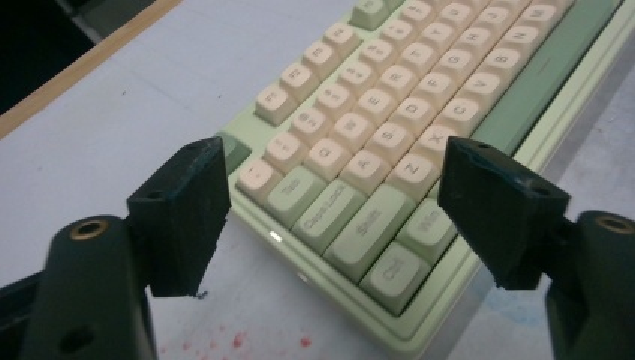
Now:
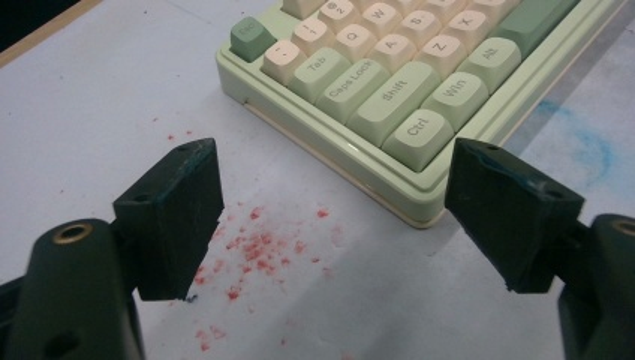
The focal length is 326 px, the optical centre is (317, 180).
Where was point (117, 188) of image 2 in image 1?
hidden
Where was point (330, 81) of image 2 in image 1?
[304, 207]
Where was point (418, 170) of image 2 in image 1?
[397, 312]
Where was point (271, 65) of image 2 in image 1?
[245, 188]
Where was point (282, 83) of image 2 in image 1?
[258, 204]
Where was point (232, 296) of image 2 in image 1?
out of view
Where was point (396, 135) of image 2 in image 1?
[372, 277]
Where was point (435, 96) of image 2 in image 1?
[409, 229]
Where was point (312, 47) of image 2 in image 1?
[285, 165]
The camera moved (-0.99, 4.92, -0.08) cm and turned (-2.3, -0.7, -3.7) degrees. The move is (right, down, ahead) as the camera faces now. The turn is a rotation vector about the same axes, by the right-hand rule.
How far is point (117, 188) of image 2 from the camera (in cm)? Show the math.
Same point in image 1: hidden, so can't triangulate
Depth ≈ 18.2 cm
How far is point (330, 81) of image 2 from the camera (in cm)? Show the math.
Same point in image 1: (304, 207)
Lens distortion: small
Corrected for the turn = (304, 207) rotated by (2.3, 0.7, 3.7) degrees = (307, 193)
Disparity in y = 193 - 81 = 112 px
Pixels from centre = 193 - 180 = 13 px
Depth = (focal length · move down - pixels from centre · move ahead) / disparity = (326 · 4.92 - 13 · (-0.08)) / 112 = (1603.92 - (-1.04)) / 112 = 1604.96 / 112 = 14.3 cm
